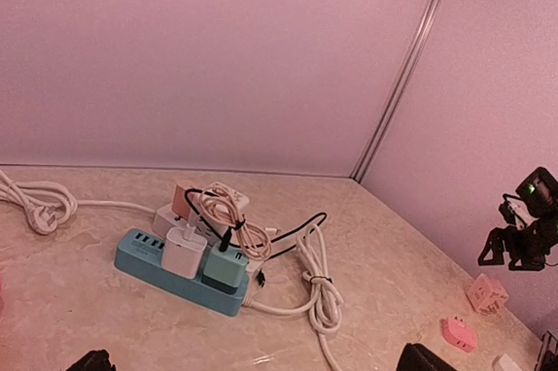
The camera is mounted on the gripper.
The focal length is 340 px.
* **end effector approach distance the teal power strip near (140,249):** 0.256 meters
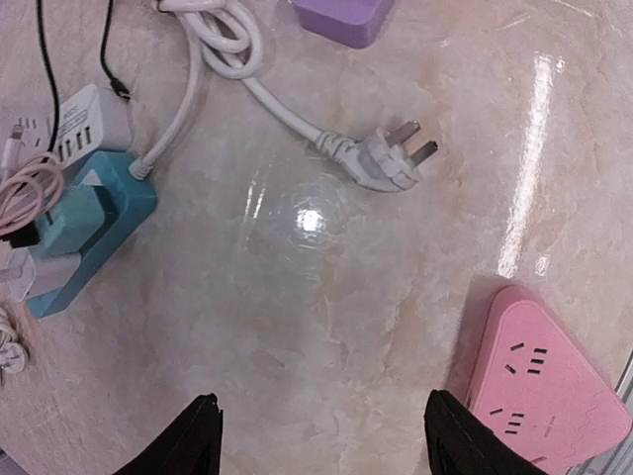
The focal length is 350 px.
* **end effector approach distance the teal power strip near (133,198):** 0.123 meters
